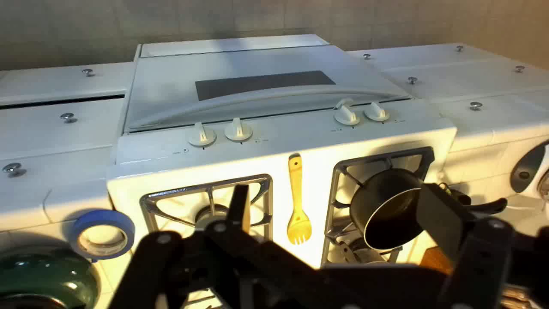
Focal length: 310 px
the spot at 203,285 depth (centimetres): 12
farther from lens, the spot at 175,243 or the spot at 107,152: spot at 107,152
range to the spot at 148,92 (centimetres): 79
